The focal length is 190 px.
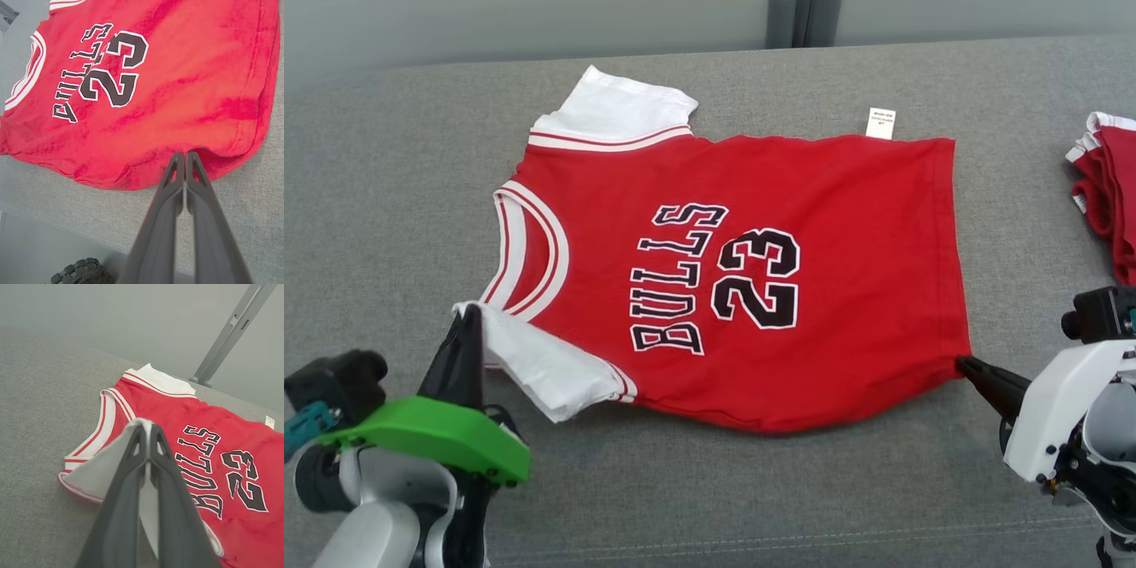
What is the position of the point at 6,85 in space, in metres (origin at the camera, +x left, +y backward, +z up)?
(0.268, -0.434, 0.114)

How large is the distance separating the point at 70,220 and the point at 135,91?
196mm

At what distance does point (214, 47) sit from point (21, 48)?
0.425 m

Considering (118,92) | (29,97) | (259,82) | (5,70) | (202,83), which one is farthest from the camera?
(5,70)

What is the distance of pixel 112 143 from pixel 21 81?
253mm

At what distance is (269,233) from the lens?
14.6cm

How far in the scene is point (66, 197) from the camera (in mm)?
287

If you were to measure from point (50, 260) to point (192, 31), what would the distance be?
862 millimetres

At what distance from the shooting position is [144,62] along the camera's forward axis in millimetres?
234

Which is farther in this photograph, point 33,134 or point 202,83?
point 33,134

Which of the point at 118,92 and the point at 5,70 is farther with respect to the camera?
the point at 5,70

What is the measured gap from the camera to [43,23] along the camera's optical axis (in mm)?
397

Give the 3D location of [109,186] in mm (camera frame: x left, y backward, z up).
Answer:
(36, -230, -51)

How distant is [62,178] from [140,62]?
0.615 feet

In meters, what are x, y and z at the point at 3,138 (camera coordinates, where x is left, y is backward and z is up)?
(0.182, -0.291, 0.004)

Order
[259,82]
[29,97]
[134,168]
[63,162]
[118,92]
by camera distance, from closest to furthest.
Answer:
1. [259,82]
2. [134,168]
3. [118,92]
4. [63,162]
5. [29,97]

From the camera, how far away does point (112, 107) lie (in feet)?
0.813

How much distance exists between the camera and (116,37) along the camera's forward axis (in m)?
0.247

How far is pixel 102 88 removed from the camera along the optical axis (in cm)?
25.9

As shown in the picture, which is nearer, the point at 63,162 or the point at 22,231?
the point at 63,162

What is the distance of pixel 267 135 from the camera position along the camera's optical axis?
0.502ft

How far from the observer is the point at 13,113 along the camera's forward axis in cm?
35.6

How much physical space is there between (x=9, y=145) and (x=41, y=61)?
0.161m
